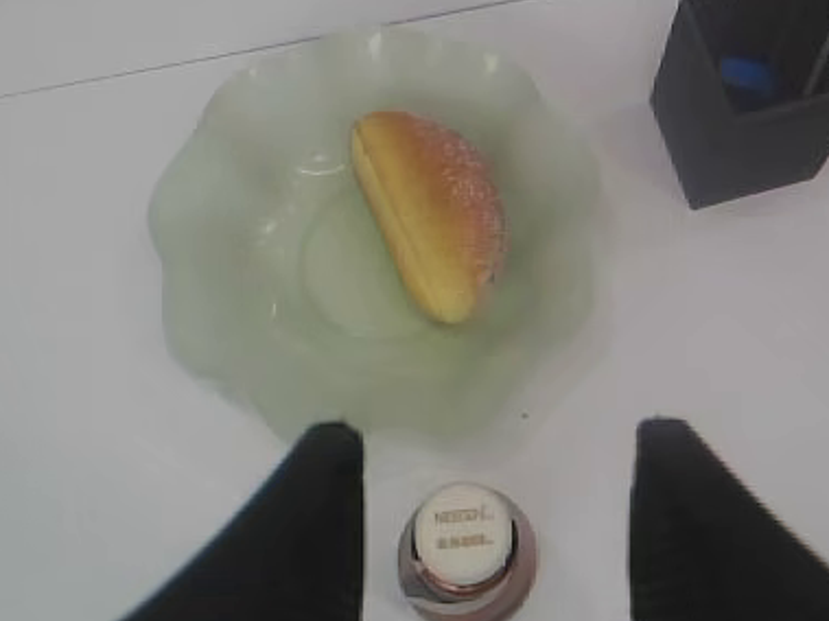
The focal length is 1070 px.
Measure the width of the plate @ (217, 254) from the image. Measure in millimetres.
210 mm
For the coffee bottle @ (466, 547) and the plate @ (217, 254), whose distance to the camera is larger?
The plate
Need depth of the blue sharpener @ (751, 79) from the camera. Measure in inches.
21.7 in
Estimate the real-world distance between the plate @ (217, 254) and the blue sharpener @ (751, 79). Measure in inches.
11.1 in
